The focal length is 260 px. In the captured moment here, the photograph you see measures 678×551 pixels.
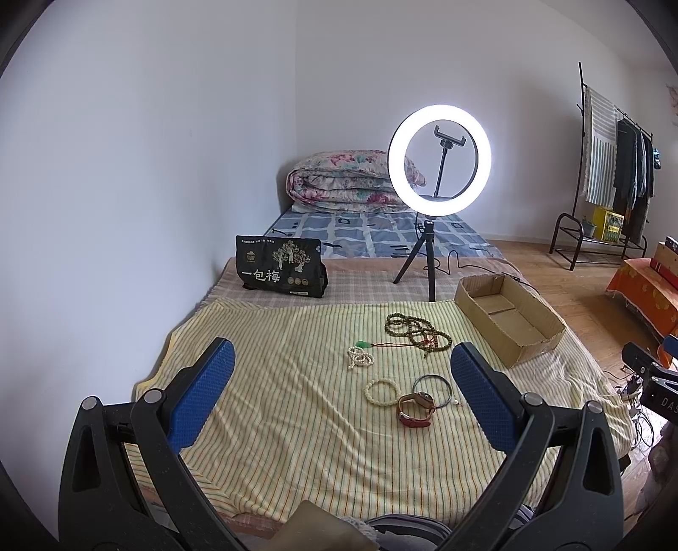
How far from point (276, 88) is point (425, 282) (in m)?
1.19

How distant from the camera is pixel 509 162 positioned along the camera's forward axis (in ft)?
5.32

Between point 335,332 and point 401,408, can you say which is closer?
point 401,408

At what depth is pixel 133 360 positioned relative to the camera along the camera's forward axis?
1.144 ft

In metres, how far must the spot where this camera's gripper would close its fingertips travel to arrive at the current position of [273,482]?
0.29

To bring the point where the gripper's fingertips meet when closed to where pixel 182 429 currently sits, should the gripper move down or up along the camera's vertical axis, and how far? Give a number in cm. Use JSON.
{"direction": "down", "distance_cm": 1.7}

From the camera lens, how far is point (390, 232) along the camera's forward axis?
1143mm

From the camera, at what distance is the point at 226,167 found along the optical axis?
73.2 centimetres

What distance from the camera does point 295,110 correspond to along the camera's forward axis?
1.54 metres

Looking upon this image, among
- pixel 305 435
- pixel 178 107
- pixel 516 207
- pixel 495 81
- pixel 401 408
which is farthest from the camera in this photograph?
pixel 516 207

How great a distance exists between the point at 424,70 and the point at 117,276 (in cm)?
197.8

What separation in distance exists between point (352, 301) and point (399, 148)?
14.59 inches

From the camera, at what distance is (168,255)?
48.2cm

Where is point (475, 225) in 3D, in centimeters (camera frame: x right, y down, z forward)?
(109.9, -33.6, 189.8)

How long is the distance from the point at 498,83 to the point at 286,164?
66.86 inches

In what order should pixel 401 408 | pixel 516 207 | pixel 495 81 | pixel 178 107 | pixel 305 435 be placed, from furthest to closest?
pixel 516 207, pixel 495 81, pixel 178 107, pixel 401 408, pixel 305 435

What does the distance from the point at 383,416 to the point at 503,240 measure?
6.909ft

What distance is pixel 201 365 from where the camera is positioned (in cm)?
8.4

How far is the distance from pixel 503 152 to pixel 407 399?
2.01 metres

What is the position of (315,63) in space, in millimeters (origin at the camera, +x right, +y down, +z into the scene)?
(-162, -1384, 1375)

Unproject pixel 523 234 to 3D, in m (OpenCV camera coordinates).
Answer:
(1.626, -0.288, 1.888)

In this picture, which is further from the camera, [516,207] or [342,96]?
[516,207]

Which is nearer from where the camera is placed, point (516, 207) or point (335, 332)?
point (335, 332)

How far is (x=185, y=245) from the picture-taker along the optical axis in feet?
1.81

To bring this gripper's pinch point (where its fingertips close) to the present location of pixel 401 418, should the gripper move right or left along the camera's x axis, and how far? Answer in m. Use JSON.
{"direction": "right", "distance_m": 0.094}

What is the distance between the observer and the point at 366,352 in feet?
1.55

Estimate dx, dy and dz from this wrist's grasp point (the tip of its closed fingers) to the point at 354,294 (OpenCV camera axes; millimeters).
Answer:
(39, 34, 533)
